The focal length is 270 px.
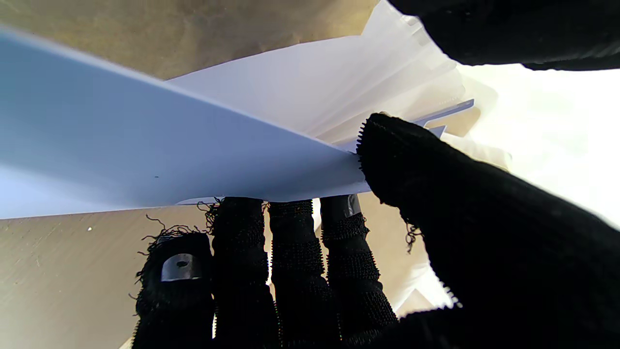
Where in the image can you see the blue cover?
[145, 145]

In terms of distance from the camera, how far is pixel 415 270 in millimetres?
471

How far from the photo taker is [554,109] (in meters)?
0.453

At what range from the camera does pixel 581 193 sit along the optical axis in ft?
1.335

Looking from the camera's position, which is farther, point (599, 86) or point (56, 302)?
point (599, 86)

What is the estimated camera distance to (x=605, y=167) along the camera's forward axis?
1.331 ft

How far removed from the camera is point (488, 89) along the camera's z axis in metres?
0.495

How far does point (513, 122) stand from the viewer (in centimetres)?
46.6

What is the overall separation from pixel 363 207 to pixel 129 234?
1.295 ft

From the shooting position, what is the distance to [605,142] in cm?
41.6

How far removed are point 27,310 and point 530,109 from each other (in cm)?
78.0

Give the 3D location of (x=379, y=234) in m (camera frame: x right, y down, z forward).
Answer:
(0.143, 0.115, 0.509)

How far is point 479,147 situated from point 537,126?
3.88 inches

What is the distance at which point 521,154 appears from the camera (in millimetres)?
448

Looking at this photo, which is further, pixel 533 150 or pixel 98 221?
pixel 533 150

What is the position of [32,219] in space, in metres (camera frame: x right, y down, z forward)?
(-0.234, 0.039, 0.224)

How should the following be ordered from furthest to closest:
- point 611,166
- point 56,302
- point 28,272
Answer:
point 611,166, point 56,302, point 28,272

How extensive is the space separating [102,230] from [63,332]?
0.705ft
